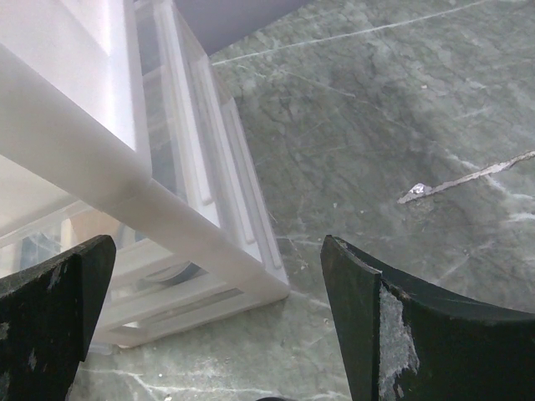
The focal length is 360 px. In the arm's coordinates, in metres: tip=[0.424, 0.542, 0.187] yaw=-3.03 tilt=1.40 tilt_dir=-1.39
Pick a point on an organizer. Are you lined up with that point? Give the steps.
Organizer: pixel (58, 137)
Going straight down, the gripper lands at: (308, 320)
Error right in the picture: about -0.017 m
Error up in the picture: about 0.009 m
Picture right, in the arm's axes = (cos(yaw), sin(yaw)) = (cos(-3.03), sin(-3.03)) = (-0.994, -0.111)
Picture up, in the arm's axes = (-sin(yaw), cos(yaw)) = (0.111, -0.994)
Move = error right * picture right + error up * picture up = -0.017 * (-0.994, -0.111) + 0.009 * (0.111, -0.994) = (0.018, -0.007) m
Goal = tip + move = (0.424, 0.542) + (0.018, -0.007) = (0.442, 0.535) m
Length of the move = sqrt(0.018^2 + (-0.007)^2) = 0.019 m
Lined up (within 0.02 m)? 0.019 < 0.02, so yes
